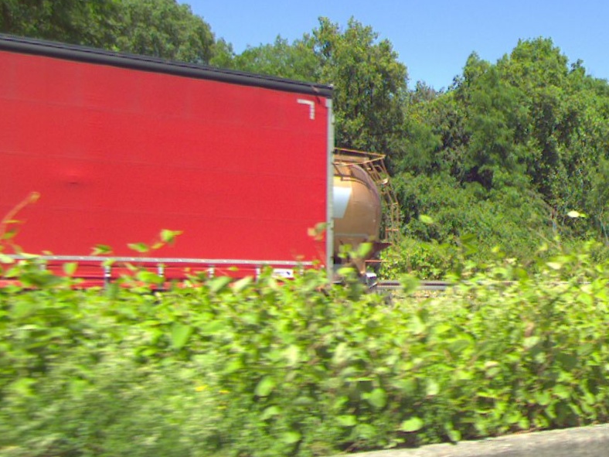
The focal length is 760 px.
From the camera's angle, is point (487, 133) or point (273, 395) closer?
point (273, 395)

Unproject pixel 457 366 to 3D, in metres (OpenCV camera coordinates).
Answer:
(0.61, 0.53, 2.97)

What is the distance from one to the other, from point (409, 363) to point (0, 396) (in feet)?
4.34

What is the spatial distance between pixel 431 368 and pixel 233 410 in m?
0.78

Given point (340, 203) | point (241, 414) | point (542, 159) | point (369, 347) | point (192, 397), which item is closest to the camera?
point (192, 397)

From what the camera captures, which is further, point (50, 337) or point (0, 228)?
point (0, 228)

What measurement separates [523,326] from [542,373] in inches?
8.0

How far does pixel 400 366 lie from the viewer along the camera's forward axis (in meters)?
2.80

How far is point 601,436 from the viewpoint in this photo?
2868 mm

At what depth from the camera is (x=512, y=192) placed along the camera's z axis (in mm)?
51178

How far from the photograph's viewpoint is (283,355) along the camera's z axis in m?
2.85

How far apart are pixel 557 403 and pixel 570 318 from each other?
1.58ft

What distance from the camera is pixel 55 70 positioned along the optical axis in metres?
10.5

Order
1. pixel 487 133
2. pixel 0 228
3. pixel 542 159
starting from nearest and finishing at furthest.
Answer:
pixel 0 228
pixel 487 133
pixel 542 159

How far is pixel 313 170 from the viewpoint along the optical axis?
39.3ft

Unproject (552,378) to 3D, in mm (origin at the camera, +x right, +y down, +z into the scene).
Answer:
(1013, 589, 2994)

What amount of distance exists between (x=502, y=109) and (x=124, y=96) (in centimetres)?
5393

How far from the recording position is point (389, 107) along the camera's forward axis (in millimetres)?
12539

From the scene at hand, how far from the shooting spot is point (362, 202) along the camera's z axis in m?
12.3

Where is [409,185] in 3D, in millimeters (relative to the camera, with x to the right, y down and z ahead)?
(1766, -686, 12624)

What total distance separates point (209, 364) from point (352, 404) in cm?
53

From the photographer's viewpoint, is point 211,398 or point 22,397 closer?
point 211,398

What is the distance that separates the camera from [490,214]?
32.6 metres
